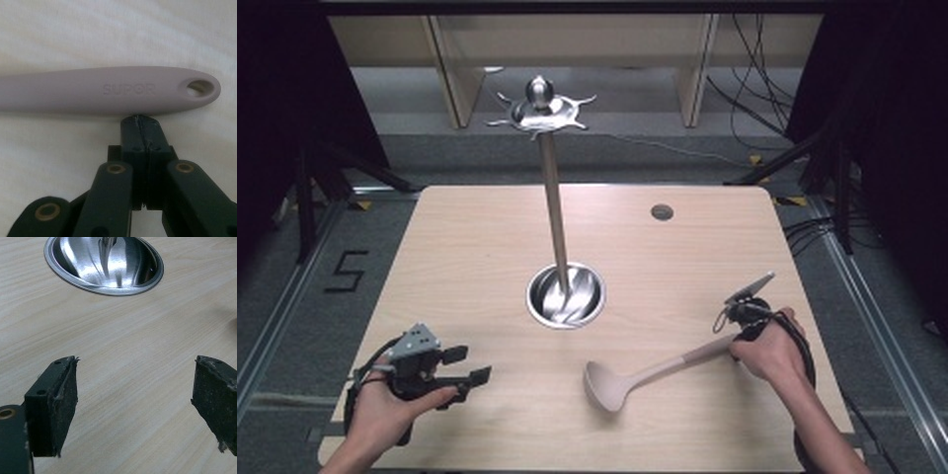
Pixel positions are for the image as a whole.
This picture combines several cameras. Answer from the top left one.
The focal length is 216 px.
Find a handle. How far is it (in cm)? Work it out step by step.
Location: (81, 91)
Opposite edges: (65, 71), (65, 114)
Size in pixels = 114 - 71 = 43 px
Actual size ≈ 1.8 cm
Distance = focal length · actual size / size in pixels = 216 · 1.8 / 43 = 9.0 cm
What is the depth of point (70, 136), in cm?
11.8
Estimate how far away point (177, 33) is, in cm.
11.4
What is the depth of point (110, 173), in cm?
6.8
